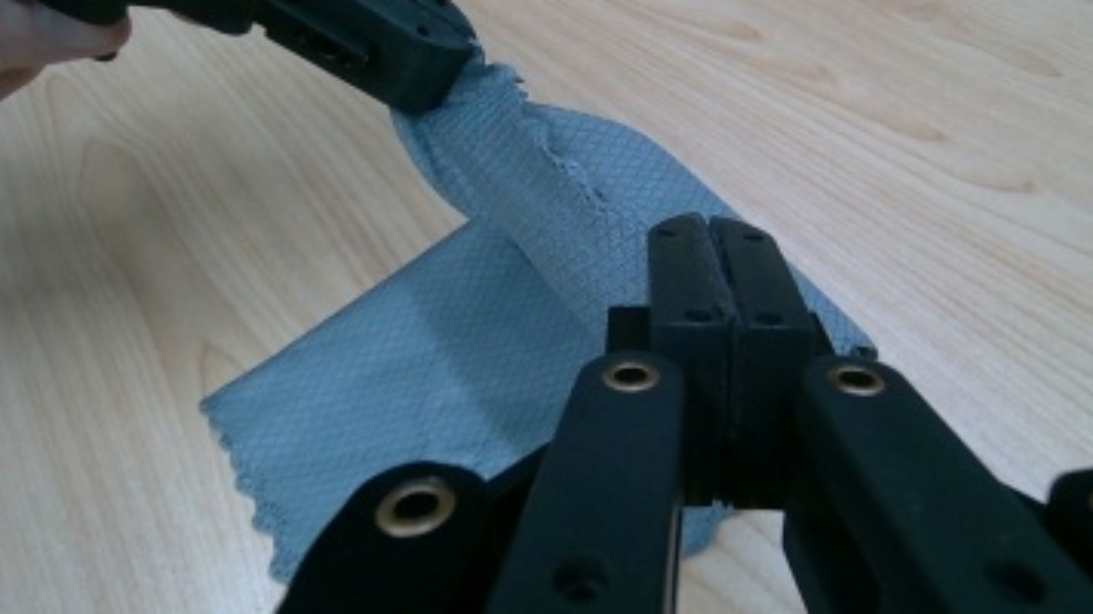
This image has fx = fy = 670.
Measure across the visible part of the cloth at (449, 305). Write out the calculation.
Actual span ~ 13.2 cm
Endpoints: (267, 531), (599, 120)
Span in the image = sqrt((599 - 267)**2 + (531 - 120)**2) = 528 px
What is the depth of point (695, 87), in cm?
25.6
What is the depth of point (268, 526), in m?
0.166
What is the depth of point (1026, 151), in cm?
22.4
